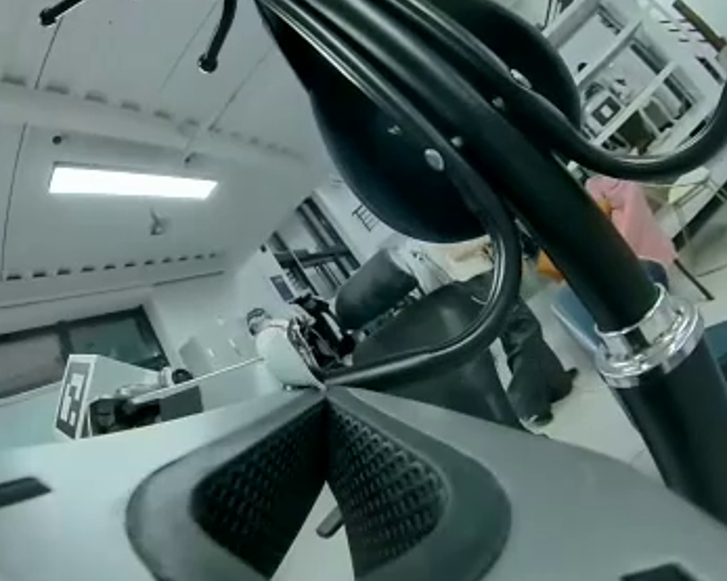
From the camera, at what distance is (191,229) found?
3043mm

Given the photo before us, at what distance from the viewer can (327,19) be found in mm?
131

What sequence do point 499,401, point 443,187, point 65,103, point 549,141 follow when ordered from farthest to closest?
point 65,103 → point 499,401 → point 443,187 → point 549,141

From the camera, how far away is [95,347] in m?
2.556

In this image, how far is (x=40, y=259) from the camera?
1846 mm

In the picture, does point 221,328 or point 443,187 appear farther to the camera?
point 221,328

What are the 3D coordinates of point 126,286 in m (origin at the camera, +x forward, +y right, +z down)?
(2.746, -2.405, 0.037)

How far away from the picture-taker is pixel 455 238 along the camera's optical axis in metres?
0.162

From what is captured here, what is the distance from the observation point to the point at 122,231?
91.62 inches

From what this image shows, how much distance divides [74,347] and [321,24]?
3.599 meters

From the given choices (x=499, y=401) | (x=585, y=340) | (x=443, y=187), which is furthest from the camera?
(x=499, y=401)

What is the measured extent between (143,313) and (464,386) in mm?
3546

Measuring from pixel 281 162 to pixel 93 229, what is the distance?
1814mm

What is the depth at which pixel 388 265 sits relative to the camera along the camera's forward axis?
3.087 ft

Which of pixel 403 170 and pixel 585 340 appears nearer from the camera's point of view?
pixel 403 170

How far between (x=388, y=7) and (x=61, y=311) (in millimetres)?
3520

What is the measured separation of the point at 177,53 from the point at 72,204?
1355 millimetres

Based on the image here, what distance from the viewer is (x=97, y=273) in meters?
2.509

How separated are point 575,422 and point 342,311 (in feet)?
4.872

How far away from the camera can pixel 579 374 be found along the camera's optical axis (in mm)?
1858

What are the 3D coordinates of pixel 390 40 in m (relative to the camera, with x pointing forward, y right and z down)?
(0.122, 0.016, -0.117)

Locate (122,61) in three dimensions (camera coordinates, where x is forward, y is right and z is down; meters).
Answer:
(1.120, -1.279, -1.180)

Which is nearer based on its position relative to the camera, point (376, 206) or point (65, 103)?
point (376, 206)
